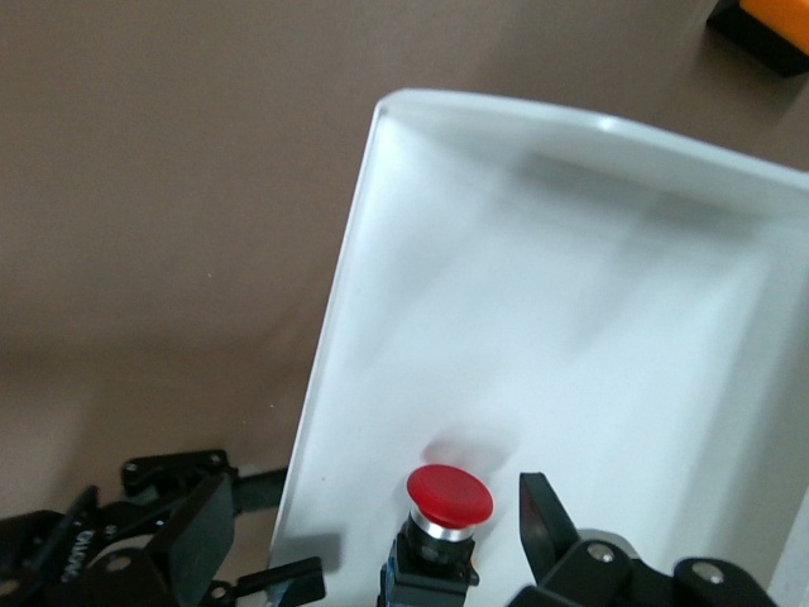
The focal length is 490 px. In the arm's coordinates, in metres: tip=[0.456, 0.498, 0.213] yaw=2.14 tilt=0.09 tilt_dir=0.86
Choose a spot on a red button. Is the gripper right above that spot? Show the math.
Red button: at (453, 500)
Spot straight below the gripper: (378, 408)
Error right in the image ≈ 0.031 m
Error up in the image ≈ -0.031 m
Image right, in the arm's axes = (cos(yaw), sin(yaw)) = (cos(2.14), sin(2.14)) = (-0.539, 0.842)
Image up, in the arm's axes = (-sin(yaw), cos(yaw)) = (-0.842, -0.539)
Move = error right * image right + error up * image up = 0.031 * (-0.539, 0.842) + (-0.031) * (-0.842, -0.539) = (0.009, 0.043) m
Target = tip + move = (0.456, 0.498) + (0.009, 0.043) = (0.465, 0.541) m
Length of the move = sqrt(0.009^2 + 0.043^2) = 0.044 m
Lined up (within 0.02 m)? 0.044 >= 0.02, so no
